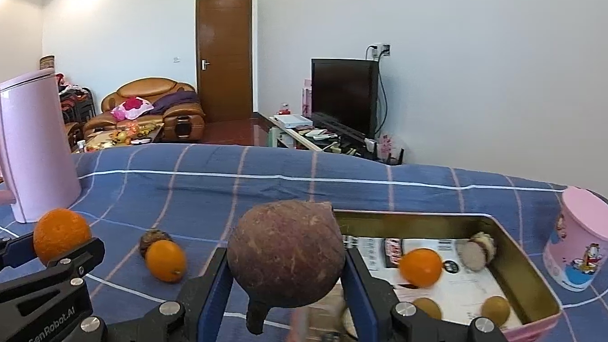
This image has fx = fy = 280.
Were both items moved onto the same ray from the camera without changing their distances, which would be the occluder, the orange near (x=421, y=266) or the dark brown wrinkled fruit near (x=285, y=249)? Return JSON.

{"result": "the dark brown wrinkled fruit"}

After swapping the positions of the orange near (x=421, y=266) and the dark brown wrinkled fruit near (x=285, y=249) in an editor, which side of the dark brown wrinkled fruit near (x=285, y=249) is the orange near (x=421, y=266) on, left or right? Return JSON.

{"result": "left"}

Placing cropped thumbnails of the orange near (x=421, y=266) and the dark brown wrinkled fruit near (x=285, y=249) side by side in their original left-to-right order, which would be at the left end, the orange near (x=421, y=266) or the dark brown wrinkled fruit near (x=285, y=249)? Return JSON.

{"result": "the dark brown wrinkled fruit"}

